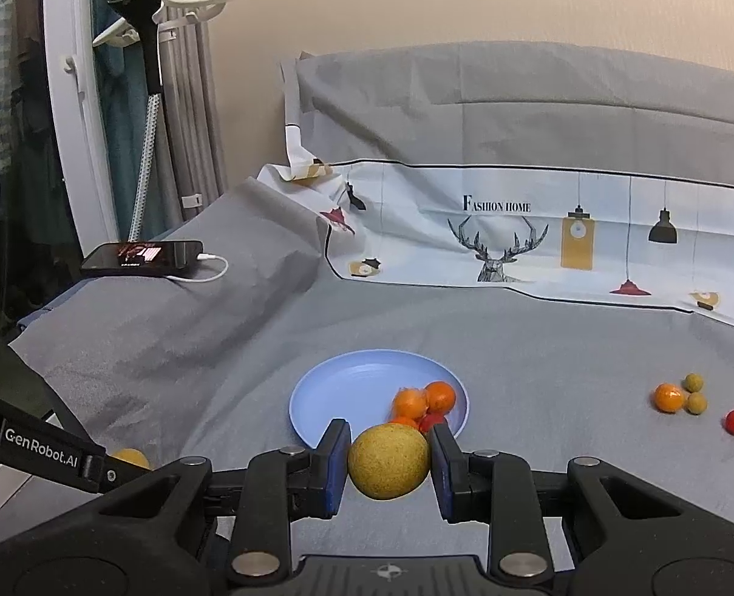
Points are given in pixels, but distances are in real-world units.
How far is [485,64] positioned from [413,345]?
1.776ft

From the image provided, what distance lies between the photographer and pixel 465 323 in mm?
666

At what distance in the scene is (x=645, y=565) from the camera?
4.7 centimetres

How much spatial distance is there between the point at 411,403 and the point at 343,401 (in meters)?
0.090

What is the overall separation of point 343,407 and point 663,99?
2.473ft

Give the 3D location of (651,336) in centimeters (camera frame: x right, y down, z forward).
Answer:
(42.5, 5.2, 58.1)

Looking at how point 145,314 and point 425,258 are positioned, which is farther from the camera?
point 425,258

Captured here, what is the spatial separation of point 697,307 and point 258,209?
72.4 cm

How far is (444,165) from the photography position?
2.672ft

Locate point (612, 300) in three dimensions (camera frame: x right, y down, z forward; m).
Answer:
(0.407, 0.000, 0.675)

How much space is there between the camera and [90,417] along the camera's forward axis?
0.372 m

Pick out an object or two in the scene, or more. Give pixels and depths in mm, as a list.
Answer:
- orange fruit [669,397]: 444 mm

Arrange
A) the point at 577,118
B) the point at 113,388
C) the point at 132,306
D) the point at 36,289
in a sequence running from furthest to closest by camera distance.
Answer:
the point at 36,289 > the point at 577,118 > the point at 132,306 > the point at 113,388

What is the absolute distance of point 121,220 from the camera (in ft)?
3.513

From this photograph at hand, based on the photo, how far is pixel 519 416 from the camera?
482mm

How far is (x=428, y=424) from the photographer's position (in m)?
0.452

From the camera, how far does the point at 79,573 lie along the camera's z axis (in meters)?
0.046

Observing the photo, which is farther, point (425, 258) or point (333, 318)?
point (425, 258)
